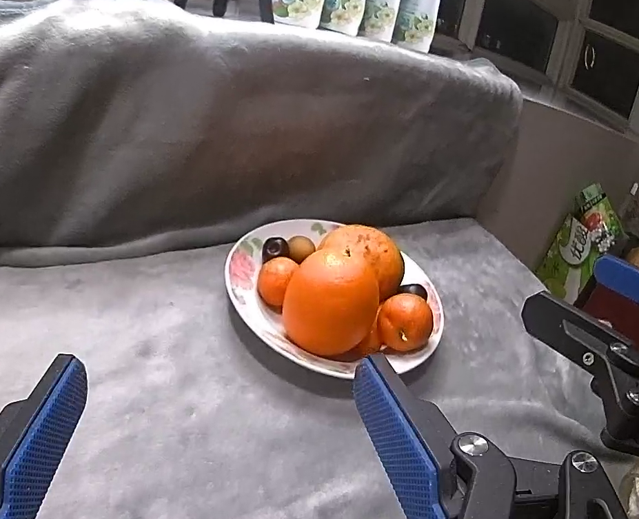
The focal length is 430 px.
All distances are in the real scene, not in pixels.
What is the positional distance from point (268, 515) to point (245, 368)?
10.7cm

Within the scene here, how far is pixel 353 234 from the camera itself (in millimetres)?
338

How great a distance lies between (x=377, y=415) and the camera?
0.347 ft

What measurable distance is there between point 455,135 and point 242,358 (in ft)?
1.127

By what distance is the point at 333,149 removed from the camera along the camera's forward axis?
1.280ft

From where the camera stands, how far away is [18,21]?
0.680 feet

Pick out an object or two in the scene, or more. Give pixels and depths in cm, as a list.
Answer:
- plate [245,302]: 29.5 cm

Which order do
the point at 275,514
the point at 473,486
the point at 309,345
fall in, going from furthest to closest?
the point at 309,345, the point at 275,514, the point at 473,486

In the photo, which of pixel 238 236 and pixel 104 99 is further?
pixel 238 236

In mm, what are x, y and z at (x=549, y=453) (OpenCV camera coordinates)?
(188, 146, 271)

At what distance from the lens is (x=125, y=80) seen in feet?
0.865

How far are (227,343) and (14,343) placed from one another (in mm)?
154

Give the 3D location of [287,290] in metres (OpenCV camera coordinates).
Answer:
(-0.021, 0.021, 0.286)

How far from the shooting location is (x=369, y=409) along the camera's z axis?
0.112m

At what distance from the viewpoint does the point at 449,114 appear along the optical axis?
17.18 inches

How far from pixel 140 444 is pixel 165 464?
0.065 feet

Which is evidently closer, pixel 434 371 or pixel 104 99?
pixel 104 99

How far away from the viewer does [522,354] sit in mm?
359
